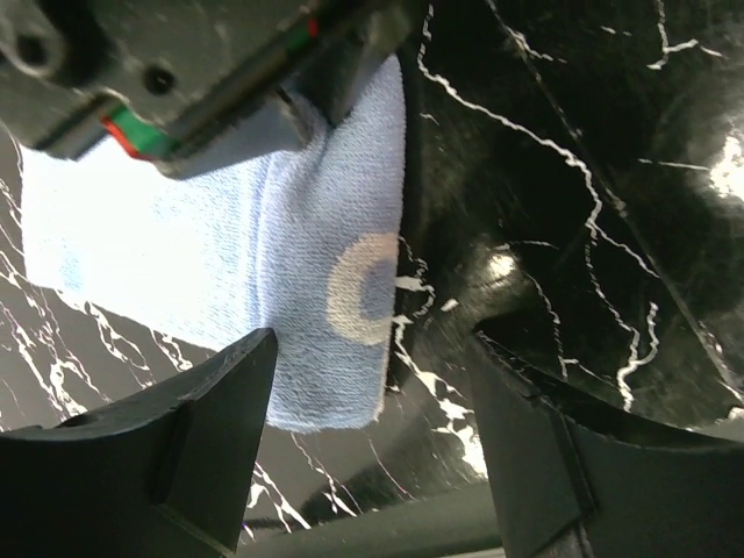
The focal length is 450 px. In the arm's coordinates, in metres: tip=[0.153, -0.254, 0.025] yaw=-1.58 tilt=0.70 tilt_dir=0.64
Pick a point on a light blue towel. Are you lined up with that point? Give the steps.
Light blue towel: pixel (280, 241)
Where the gripper would land if lowered vertically: (368, 341)
Error right in the picture ≈ -0.028 m
Error up in the picture ≈ 0.032 m
Picture right, in the arm's axes = (cos(yaw), sin(yaw)) = (cos(-1.58), sin(-1.58)) = (-0.009, -1.000)
Picture up, in the arm's axes = (-sin(yaw), cos(yaw)) = (1.000, -0.009)
Move = error right * picture right + error up * picture up = -0.028 * (-0.009, -1.000) + 0.032 * (1.000, -0.009) = (0.032, 0.028) m
Target = tip + move = (0.153, -0.254) + (0.032, 0.028) = (0.185, -0.226) m
Distance to move = sqrt(0.032^2 + 0.028^2) = 0.043 m
Lined up (within 0.02 m)? 0.043 >= 0.02, so no
